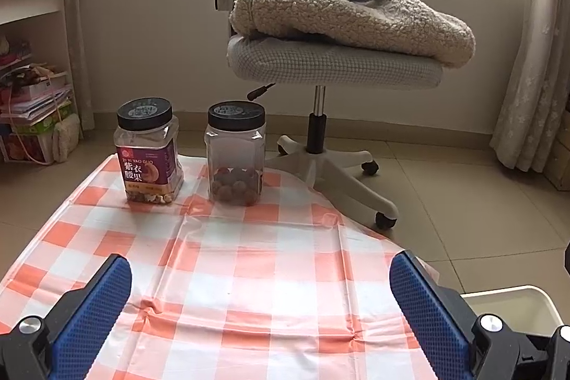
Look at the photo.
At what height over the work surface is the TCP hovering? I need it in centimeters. ~24.0 cm
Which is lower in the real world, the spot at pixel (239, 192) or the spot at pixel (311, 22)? the spot at pixel (239, 192)
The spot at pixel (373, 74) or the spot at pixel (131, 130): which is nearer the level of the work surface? the spot at pixel (131, 130)
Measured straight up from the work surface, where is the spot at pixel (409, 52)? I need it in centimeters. ~25.3 cm
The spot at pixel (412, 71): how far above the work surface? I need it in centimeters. ~21.7 cm
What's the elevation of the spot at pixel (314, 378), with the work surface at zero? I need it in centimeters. ~0.0 cm
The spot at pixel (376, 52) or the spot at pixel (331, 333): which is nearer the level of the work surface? the spot at pixel (331, 333)
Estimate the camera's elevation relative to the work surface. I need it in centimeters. ~33.6 cm
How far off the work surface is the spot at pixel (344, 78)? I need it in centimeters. ~19.5 cm
